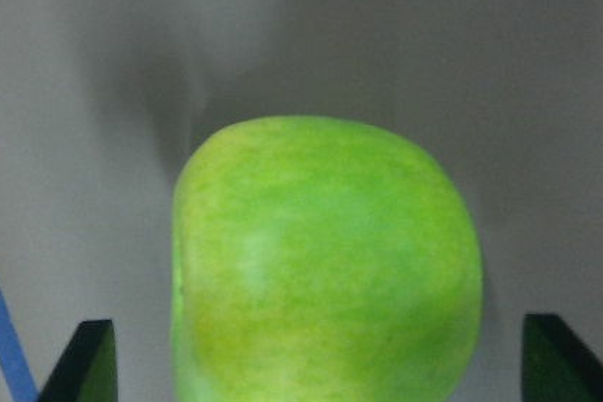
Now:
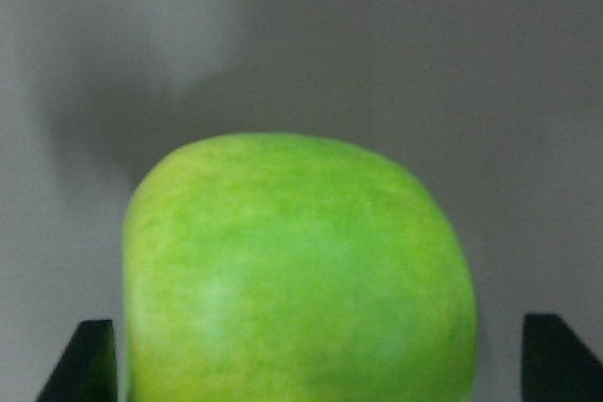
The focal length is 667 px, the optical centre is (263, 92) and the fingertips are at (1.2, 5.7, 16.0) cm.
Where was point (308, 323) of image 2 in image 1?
[335, 268]
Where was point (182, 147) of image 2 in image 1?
[227, 127]
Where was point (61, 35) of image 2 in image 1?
[118, 32]
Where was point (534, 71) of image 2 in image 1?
[538, 63]
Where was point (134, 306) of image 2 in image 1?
[188, 254]
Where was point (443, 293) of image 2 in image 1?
[452, 249]
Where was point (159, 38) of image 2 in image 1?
[204, 34]
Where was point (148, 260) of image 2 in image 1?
[201, 215]
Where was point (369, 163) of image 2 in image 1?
[390, 140]
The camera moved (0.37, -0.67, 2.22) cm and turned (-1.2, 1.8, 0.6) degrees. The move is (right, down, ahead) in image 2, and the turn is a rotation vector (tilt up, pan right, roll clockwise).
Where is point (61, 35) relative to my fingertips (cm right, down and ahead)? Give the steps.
Same point in image 1: (118, 32)
Lens distortion: small
Without the rotation = (118, 32) rotated by (1.2, -1.8, -0.6) degrees = (95, 19)
Disparity in x = 95 − 61 = 34 px
Pixels from centre = 95 − 263 = -168 px
Depth = (focal length × move right − pixels from centre × move ahead) ÷ disparity = (667 × 0.37 − (-168) × 2.22) ÷ 34 = (246.79 − (-372.96)) ÷ 34 = 619.75 ÷ 34 = 18.2 cm
Right of the camera = (x − centre x) × depth ÷ focal length = (61 − 263) × 18.2 ÷ 667 = -5.5 cm
Down from the camera = (y − centre y) × depth ÷ focal length = (35 − 92) × 18.2 ÷ 667 = -1.6 cm
Offset = (right, down, depth) − fingertips = (-5.5, -1.6, 18.2) − (1.2, 5.7, 16.0) = (-6.7, -7.3, 2.2) cm
Between the fingers? no
